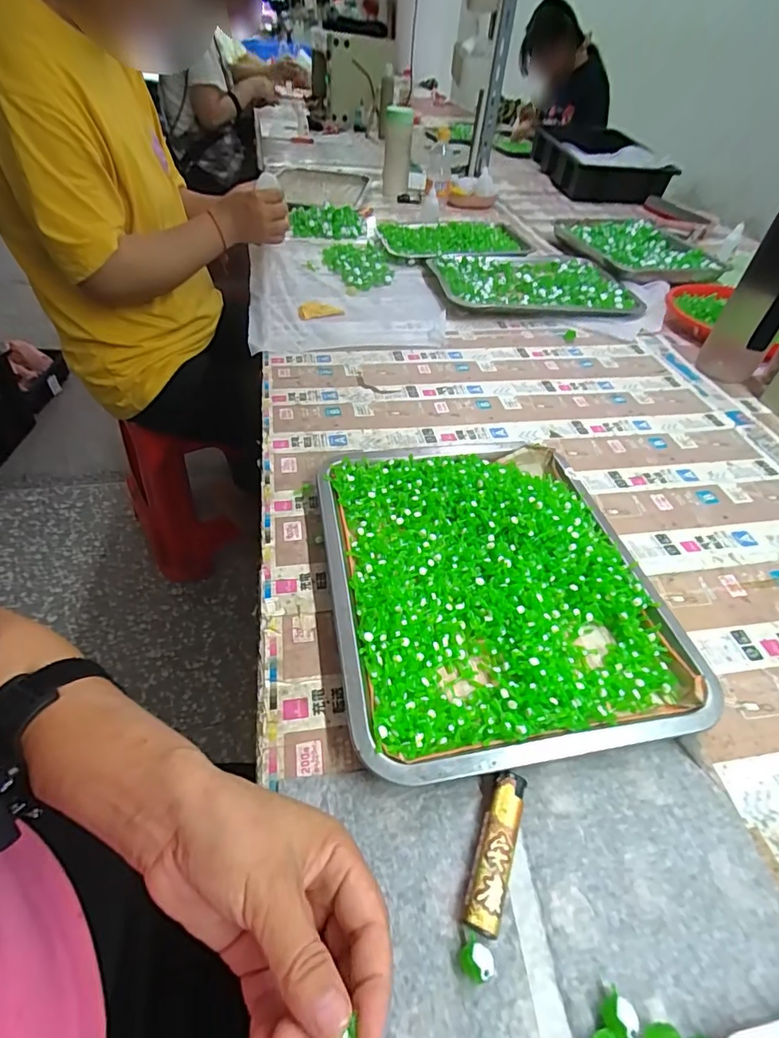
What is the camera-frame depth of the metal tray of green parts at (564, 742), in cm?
40.5
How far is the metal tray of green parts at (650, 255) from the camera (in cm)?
102.4
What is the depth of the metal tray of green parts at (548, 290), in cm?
90.2
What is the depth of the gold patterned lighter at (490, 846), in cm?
27.6
